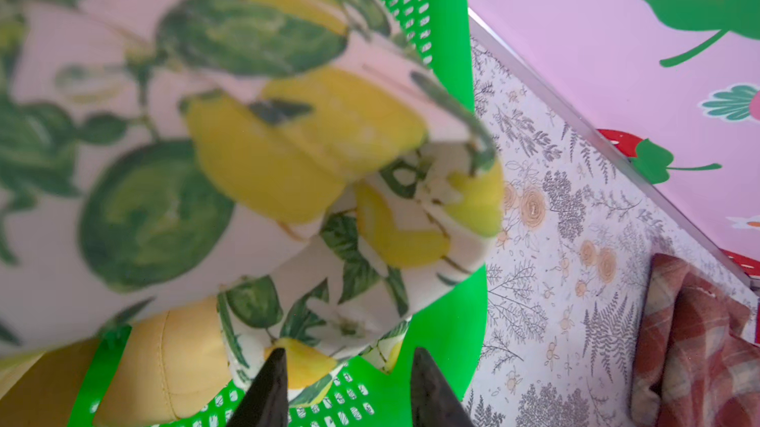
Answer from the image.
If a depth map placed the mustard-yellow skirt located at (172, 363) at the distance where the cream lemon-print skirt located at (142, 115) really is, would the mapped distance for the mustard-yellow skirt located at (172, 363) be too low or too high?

too low

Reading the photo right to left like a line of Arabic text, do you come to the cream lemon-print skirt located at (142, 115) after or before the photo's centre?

after

